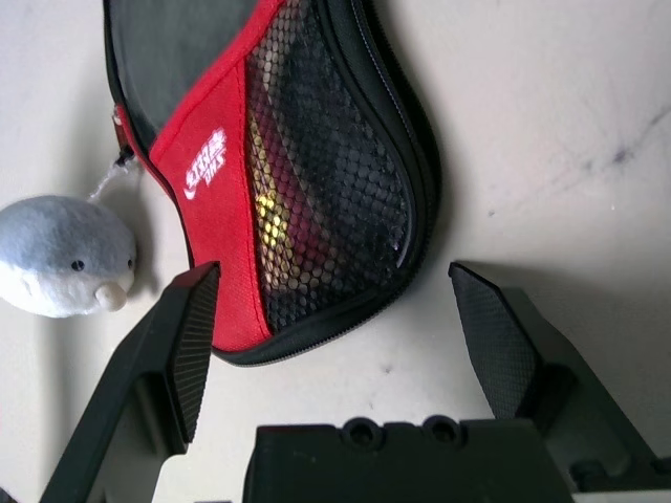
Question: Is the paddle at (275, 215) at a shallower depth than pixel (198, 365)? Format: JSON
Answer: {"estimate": false}

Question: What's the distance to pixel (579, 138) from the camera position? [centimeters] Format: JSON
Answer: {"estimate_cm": 11.8}

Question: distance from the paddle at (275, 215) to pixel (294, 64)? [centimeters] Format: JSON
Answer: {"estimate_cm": 5.9}

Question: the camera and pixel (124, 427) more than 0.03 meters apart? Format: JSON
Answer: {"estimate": true}

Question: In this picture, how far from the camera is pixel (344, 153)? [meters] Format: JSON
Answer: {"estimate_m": 0.149}

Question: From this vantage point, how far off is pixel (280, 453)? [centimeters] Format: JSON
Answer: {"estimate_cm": 6.1}

